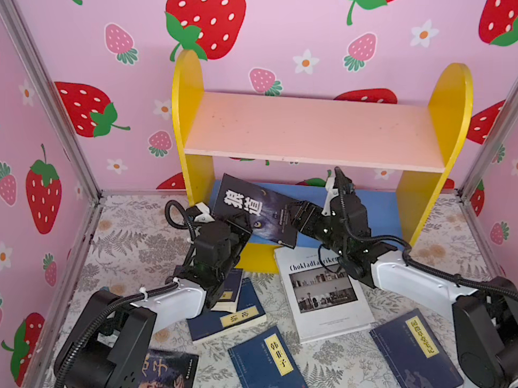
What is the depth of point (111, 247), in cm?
110.9
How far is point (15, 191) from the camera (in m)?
0.880
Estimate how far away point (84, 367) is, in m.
0.485
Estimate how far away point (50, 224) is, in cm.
105.1
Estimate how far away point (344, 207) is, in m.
0.692
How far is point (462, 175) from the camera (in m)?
1.259
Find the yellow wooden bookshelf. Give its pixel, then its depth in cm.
(209, 126), 79.3 cm
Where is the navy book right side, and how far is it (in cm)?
(408, 345), 90.6 cm
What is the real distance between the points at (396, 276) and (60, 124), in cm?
93.1
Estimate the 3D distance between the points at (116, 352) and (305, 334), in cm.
50.9
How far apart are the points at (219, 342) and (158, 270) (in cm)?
27.6
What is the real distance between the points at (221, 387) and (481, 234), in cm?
90.4
